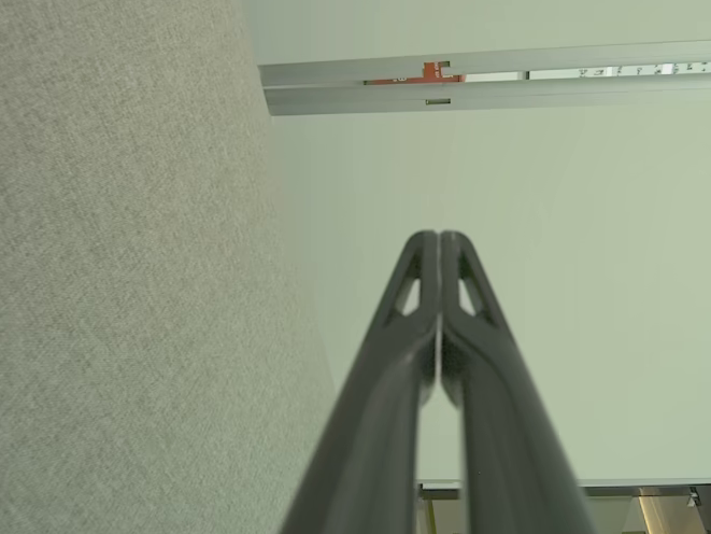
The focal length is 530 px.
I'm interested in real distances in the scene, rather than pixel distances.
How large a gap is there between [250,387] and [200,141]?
159mm

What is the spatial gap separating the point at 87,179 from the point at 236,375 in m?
0.163

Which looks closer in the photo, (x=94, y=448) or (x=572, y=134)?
(x=94, y=448)

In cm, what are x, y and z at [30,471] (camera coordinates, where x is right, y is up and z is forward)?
(-10.8, -6.8, 19.2)

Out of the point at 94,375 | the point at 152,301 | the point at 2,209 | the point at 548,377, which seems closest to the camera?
the point at 2,209

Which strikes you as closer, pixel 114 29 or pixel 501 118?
pixel 114 29

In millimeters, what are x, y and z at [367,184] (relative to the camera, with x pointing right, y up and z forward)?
(20, 129, 809)

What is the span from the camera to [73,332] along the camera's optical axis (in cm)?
20.7

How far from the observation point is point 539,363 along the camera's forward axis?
0.977 m

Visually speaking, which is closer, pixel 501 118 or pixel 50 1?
pixel 50 1

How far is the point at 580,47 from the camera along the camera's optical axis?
629mm

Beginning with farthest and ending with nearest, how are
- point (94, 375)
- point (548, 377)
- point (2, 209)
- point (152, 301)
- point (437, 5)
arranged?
1. point (548, 377)
2. point (437, 5)
3. point (152, 301)
4. point (94, 375)
5. point (2, 209)

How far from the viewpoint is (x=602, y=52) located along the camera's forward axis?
62.5 centimetres

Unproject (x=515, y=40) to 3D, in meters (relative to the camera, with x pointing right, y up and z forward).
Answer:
(0.208, 0.295, 0.639)

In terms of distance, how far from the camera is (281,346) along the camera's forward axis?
410 millimetres

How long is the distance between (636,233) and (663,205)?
0.199 ft

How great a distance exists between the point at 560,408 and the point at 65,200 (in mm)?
1038

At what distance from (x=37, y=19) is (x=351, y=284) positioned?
76.8cm

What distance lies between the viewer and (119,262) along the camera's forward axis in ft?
0.755

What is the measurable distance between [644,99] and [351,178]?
0.438m

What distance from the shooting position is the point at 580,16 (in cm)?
60.6

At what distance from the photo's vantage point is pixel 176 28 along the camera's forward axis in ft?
0.877

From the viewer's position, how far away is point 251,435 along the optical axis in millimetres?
356
